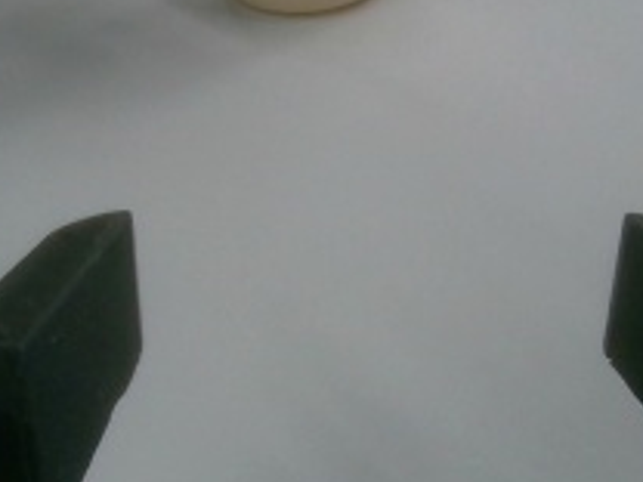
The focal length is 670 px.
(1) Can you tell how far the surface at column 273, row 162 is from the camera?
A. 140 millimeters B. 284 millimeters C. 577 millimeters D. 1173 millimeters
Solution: B. 284 millimeters
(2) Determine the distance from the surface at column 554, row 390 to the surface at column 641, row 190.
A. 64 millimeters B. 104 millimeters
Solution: B. 104 millimeters
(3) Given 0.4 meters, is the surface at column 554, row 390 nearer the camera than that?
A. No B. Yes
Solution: B. Yes
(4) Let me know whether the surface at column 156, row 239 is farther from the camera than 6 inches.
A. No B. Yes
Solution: B. Yes
